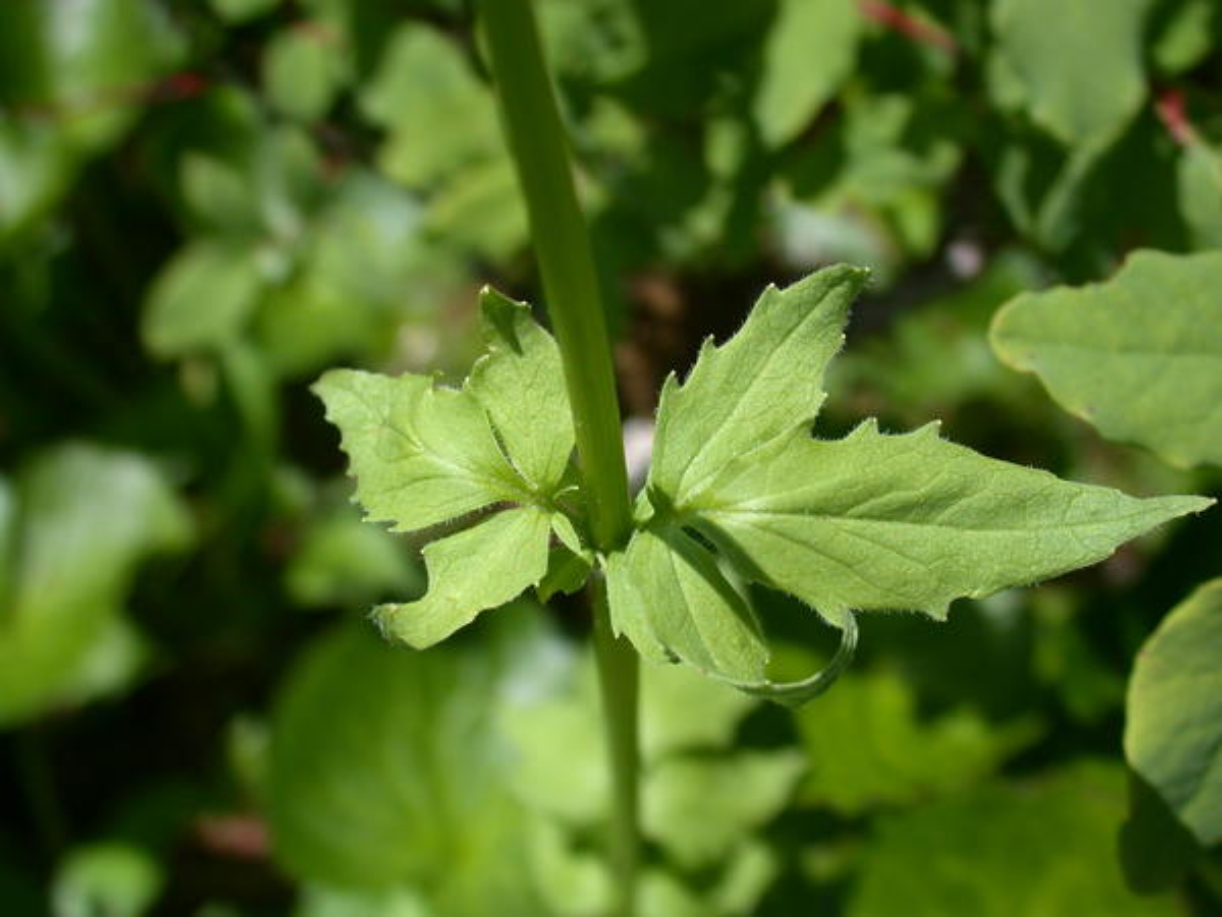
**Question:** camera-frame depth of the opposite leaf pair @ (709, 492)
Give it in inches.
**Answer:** 9.1

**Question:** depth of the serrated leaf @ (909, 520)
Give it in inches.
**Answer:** 8.9

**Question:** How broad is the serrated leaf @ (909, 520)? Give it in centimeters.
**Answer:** 2.0

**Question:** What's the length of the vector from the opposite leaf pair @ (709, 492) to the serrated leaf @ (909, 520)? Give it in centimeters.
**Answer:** 2.3

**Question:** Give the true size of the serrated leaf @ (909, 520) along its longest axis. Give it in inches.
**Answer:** 2.3

